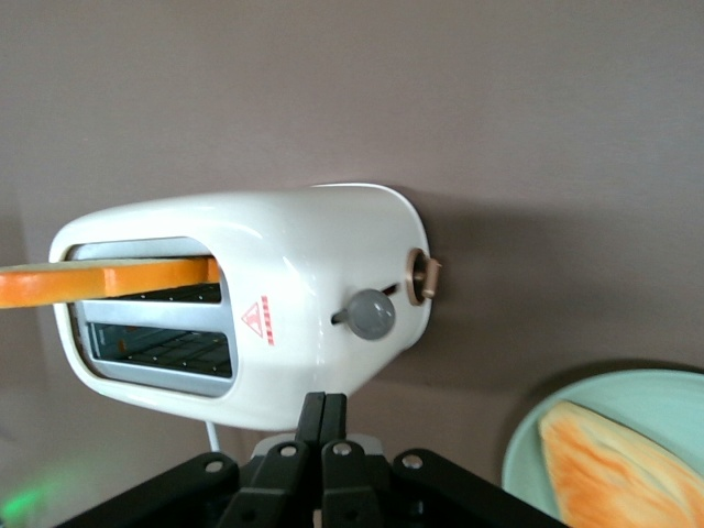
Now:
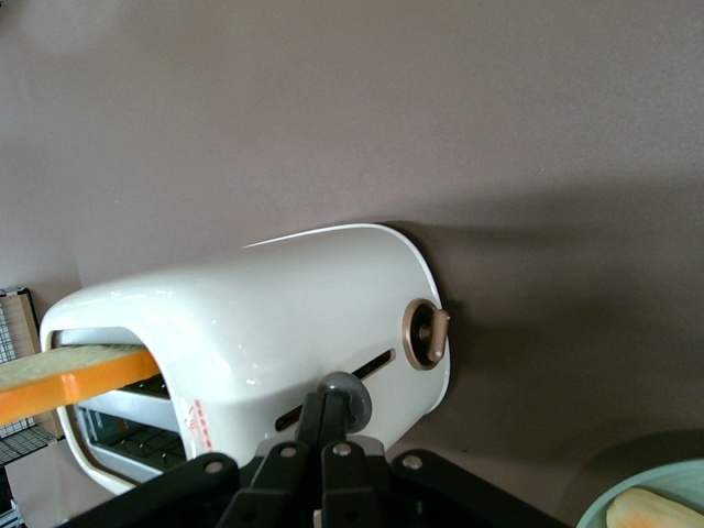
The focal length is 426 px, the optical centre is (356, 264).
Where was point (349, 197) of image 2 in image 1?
[352, 160]
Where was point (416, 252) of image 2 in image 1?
[414, 212]
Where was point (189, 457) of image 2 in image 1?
[239, 350]
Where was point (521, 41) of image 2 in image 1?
[521, 52]
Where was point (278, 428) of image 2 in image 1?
[332, 322]
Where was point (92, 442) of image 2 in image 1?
[95, 357]
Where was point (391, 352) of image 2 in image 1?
[397, 285]
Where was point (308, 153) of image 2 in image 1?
[317, 116]
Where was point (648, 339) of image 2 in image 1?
[584, 293]
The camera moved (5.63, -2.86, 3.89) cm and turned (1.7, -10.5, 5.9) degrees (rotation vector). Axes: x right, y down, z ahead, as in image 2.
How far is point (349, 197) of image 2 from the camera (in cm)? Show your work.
In image 1: (352, 160)
Lens distortion: small
Corrected for the turn = (352, 160) rotated by (-1.7, 10.5, -5.9) degrees = (420, 169)
Parallax in x = 420 - 349 = 71 px
Pixels from centre = 420 - 356 = 64 px
Depth = (focal length × move right - pixels from centre × move ahead) / parallax = (426 × 5.63 - 64 × 3.89) / 71 = (2398.38 - 248.96) / 71 = 2149.42 / 71 = 30.3 cm
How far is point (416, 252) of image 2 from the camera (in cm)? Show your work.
In image 1: (414, 212)
Lens distortion: small
Corrected for the turn = (414, 212) rotated by (-1.7, 10.5, -5.9) degrees = (491, 213)
Parallax in x = 491 - 416 = 75 px
Pixels from centre = 491 - 356 = 135 px
Depth = (focal length × move right - pixels from centre × move ahead) / parallax = (426 × 5.63 - 135 × 3.89) / 75 = (2398.38 - 525.15) / 75 = 1873.23 / 75 = 25.0 cm
